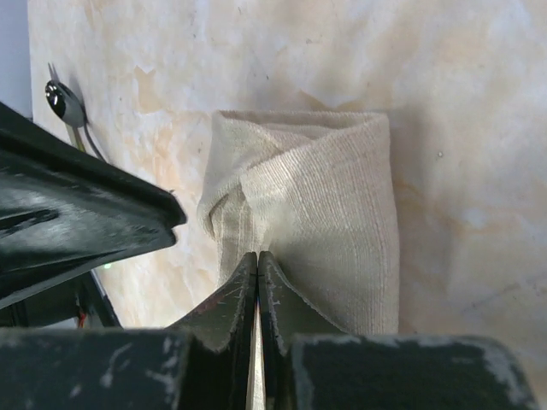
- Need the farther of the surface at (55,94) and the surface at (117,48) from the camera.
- The surface at (55,94).
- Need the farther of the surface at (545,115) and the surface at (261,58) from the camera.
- The surface at (261,58).
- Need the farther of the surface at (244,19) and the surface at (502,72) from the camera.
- The surface at (244,19).
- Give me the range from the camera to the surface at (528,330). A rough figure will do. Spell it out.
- Ten centimetres.
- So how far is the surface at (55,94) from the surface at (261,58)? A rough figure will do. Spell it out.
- Twenty-seven centimetres.
